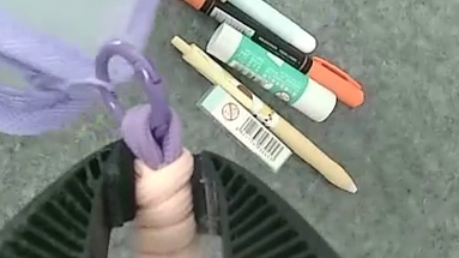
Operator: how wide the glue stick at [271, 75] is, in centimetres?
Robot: 1.9
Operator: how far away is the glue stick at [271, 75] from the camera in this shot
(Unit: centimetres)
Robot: 30.8
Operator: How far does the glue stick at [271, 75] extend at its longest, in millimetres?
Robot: 84
